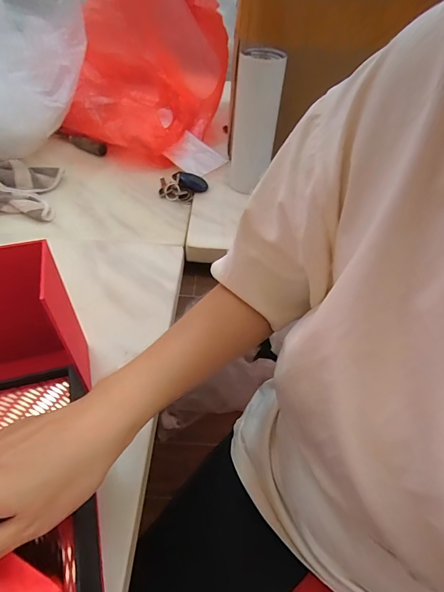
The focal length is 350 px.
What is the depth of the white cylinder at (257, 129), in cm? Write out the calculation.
Opposite edges: (264, 47), (247, 194)
Real span ≈ 24.7 cm
Span in the image = √((264 - 247)² + (194 - 47)²) = 148 px
Distance = focal length × real span / span in the image = 350 × 24.7 / 148 = 58.4 cm
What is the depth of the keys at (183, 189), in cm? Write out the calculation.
Opposite edges: (160, 181), (208, 188)
Real span ≈ 8.8 cm
Span in the image = √((208 - 160)² + (188 - 181)²) = 49 px
Distance = focal length × real span / span in the image = 350 × 8.8 / 49 = 62.9 cm
